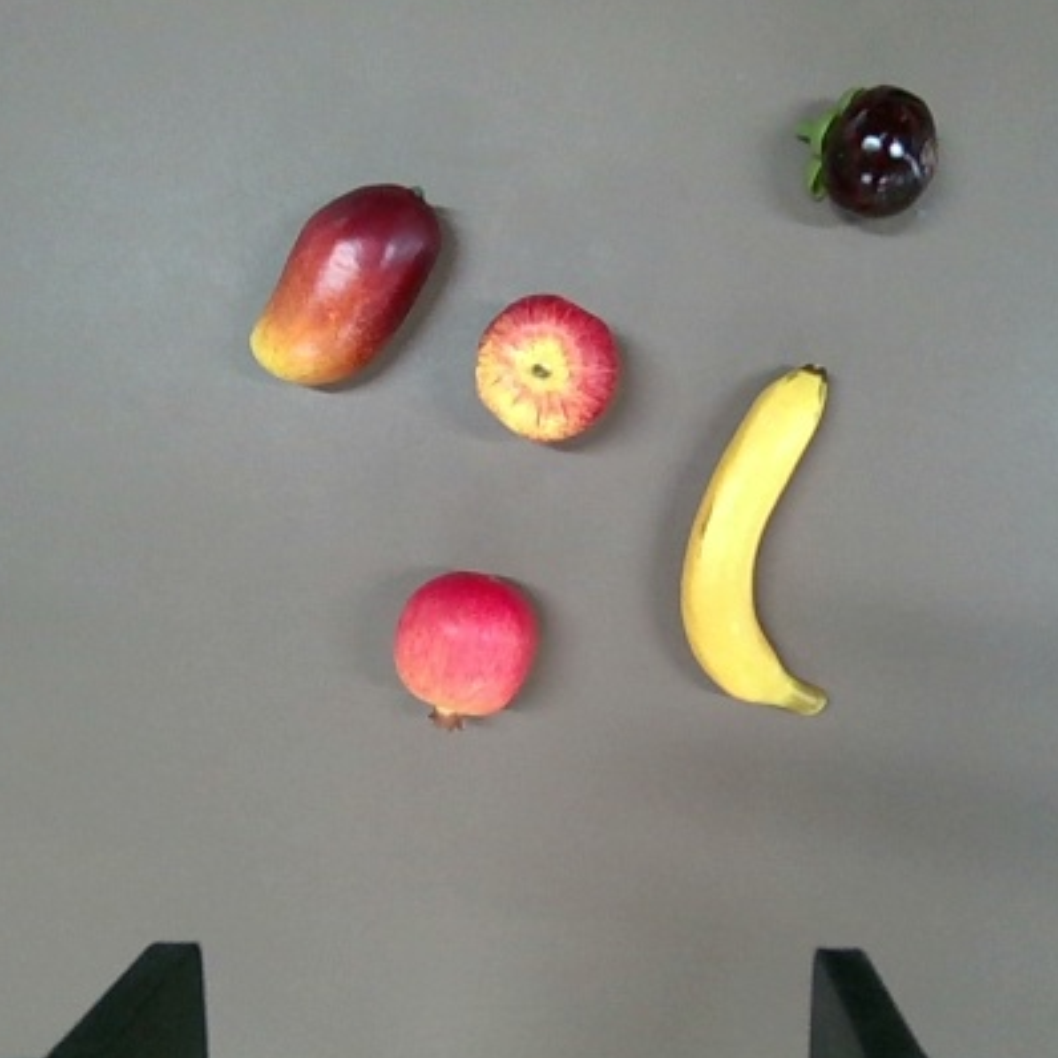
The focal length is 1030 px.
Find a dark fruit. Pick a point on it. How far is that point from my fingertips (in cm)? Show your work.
Where the fingertips would meet: pixel (507, 1002), depth ~ 16.4 cm
Dark fruit: pixel (878, 152), depth ~ 50.0 cm
Ahead = object depth - fingertip depth = 50.0 - 16.4 = 33.6 cm
Right of the fingertips ~ 16.0 cm
Down from the fingertips ~ -28.7 cm
Total distance = sqrt(ahead**2 + right**2 + down**2) = sqrt(33.6**2 + 16.0**2 + (-28.7)**2) = 47.0 cm
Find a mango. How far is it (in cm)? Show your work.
Location: (344, 283)
Opposite edges: (300, 383), (398, 188)
Size in pixels = sqrt((398 - 300)**2 + (383 - 188)**2) = 218 px
Physical size ~ 11.3 cm
Depth = focal length * physical size / size in pixels = 1030 * 11.3 / 218 = 53.4 cm
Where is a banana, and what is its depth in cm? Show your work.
Location: (748, 532)
Opposite edges: (753, 702), (755, 399)
Size in pixels = sqrt((755 - 753)**2 + (702 - 399)**2) = 303 px
Physical size ~ 16.5 cm
Depth = focal length * physical size / size in pixels = 1030 * 16.5 / 303 = 56.1 cm
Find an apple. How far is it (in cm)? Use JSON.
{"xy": [548, 368], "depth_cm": 51.6}
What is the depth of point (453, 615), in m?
0.541
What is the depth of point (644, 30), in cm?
54.4
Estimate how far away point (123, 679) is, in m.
0.623
